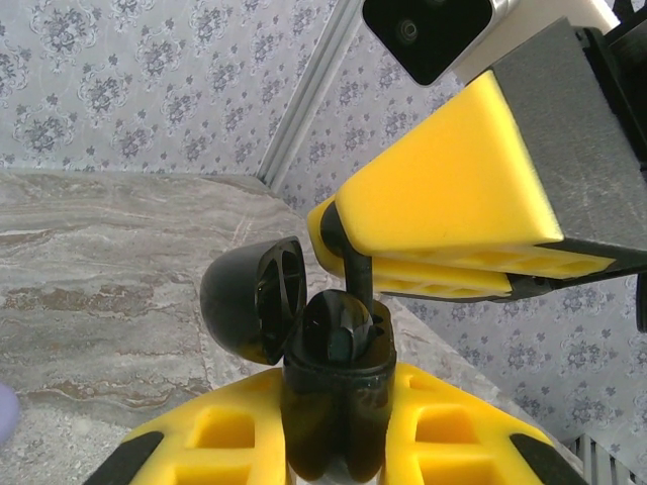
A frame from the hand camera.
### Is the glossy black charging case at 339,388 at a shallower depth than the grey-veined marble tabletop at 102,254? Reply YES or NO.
YES.

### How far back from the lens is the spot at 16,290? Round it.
13 inches.

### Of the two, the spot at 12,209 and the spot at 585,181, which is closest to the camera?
The spot at 585,181.

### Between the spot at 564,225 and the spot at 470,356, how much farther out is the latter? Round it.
24 inches.

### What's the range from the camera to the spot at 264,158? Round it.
33 inches.

